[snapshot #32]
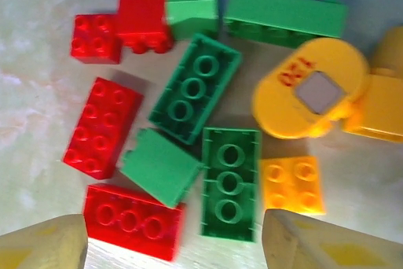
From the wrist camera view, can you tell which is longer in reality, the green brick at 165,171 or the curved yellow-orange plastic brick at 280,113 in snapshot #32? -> the curved yellow-orange plastic brick
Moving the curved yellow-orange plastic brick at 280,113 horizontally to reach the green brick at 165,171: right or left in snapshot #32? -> left
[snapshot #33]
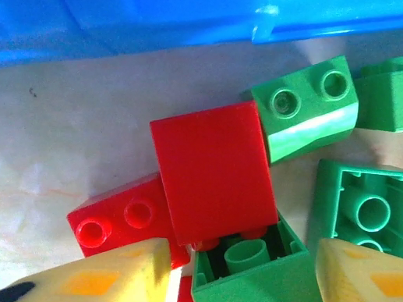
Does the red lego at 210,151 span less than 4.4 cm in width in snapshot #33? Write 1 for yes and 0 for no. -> 1
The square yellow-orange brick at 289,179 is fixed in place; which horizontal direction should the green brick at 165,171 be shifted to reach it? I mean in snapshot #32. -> right
